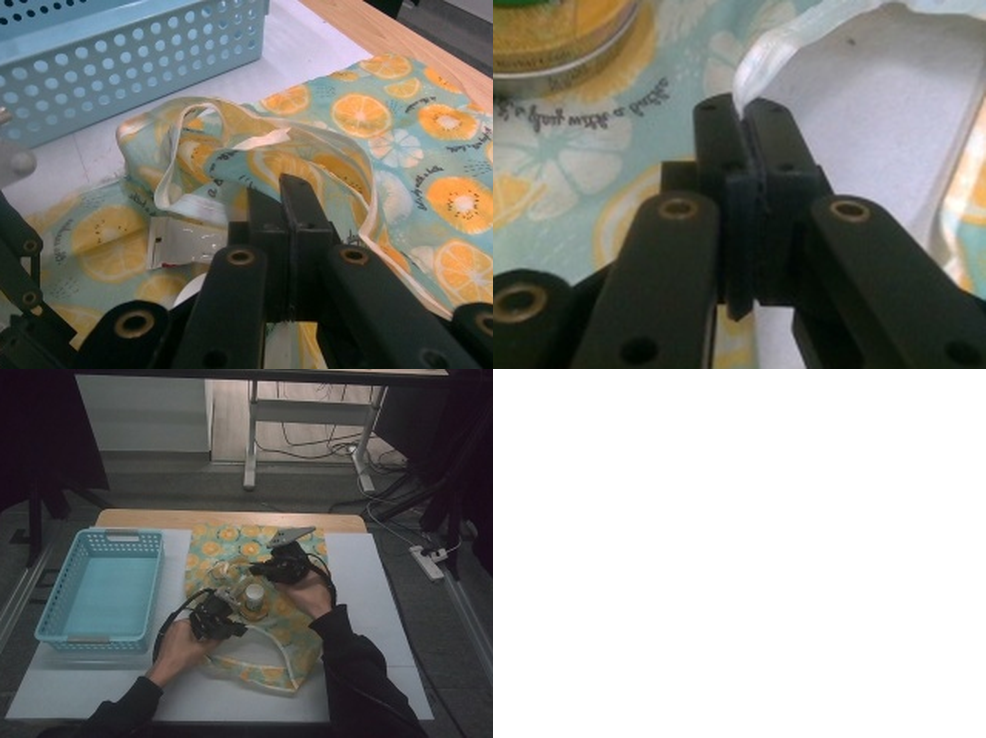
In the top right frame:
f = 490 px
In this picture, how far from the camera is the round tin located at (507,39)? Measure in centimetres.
10.8 cm
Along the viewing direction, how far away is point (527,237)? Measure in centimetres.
11.6 cm
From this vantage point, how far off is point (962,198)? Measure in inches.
6.2 in
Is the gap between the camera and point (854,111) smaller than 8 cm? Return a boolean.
False
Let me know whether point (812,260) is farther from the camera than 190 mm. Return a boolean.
False
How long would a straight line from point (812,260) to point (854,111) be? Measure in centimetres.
8.5 cm
